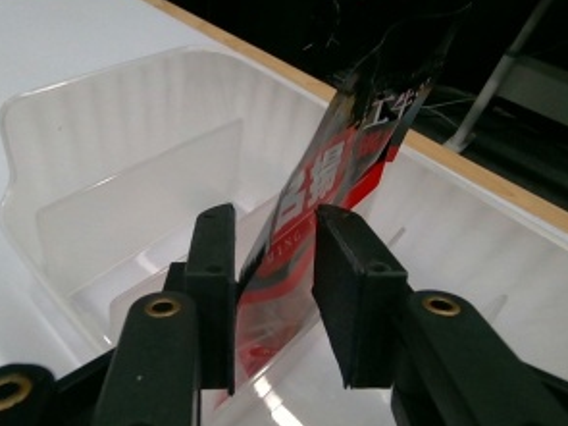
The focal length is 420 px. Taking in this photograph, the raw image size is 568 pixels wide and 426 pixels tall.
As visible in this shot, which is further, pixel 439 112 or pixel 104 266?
pixel 439 112

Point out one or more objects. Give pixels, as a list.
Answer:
- clear bin (120, 124)
- packet (314, 218)

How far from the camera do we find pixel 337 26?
5.725 ft

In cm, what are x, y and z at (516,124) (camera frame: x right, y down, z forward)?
(99.7, -38.3, 190.9)

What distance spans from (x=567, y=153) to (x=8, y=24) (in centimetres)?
202.3

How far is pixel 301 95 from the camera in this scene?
0.216 meters

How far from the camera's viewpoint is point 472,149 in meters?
1.696

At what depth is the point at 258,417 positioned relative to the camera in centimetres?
18.8

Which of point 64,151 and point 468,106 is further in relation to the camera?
point 468,106

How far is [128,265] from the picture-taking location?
0.740 ft

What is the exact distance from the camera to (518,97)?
1493 millimetres

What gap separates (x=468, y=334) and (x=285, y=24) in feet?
5.327

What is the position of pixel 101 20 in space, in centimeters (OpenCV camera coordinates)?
(-19.2, -20.3, 41.9)

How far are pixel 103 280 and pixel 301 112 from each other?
0.138 meters

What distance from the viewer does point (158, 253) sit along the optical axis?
0.236m

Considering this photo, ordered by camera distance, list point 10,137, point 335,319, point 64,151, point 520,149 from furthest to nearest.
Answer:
point 520,149 → point 64,151 → point 10,137 → point 335,319

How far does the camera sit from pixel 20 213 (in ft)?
0.573

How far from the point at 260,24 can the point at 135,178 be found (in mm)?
1533
